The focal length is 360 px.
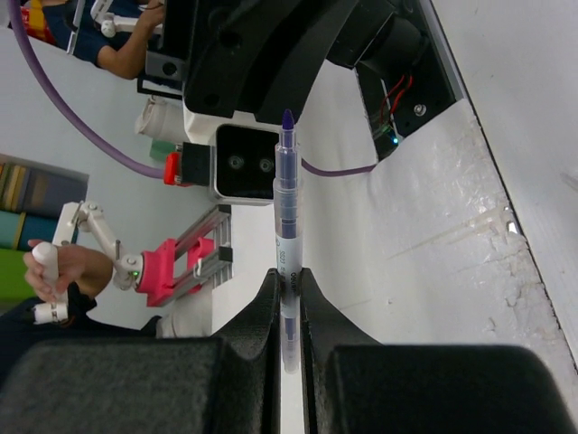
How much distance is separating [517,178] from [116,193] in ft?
7.385

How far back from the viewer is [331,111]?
1.766ft

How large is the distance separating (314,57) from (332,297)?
0.367 m

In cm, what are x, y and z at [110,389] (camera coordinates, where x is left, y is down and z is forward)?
(1.6, 1.5, 3.1)

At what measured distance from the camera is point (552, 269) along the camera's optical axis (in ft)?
0.906

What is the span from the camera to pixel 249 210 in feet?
2.273

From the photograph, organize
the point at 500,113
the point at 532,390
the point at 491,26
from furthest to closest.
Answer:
the point at 491,26
the point at 500,113
the point at 532,390

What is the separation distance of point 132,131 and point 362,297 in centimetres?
228.4

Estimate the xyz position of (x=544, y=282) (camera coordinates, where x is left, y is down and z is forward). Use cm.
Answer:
(-19.7, 4.8, 28.0)

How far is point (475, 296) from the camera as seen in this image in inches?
12.41

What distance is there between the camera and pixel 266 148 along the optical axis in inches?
8.03

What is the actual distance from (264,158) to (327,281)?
0.303 m

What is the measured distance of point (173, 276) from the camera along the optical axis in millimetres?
923

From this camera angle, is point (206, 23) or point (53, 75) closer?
point (206, 23)

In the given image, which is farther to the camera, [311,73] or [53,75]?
[53,75]

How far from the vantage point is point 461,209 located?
34.2 centimetres

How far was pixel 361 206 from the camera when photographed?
45.2cm

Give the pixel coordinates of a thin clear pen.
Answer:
(285, 212)
